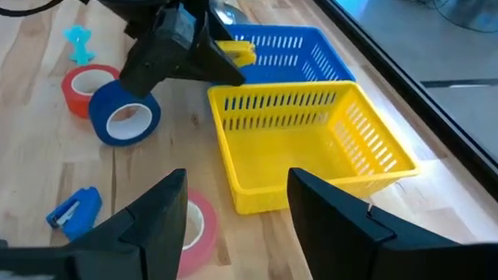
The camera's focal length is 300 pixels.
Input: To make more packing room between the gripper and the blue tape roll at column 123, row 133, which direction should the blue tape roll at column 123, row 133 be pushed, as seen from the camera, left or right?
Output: left
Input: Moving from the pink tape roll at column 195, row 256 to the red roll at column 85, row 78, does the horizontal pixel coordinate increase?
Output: no
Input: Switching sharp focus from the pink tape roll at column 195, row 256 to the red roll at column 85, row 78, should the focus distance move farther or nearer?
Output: farther
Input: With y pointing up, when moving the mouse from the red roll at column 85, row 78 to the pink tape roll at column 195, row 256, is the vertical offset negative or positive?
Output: negative
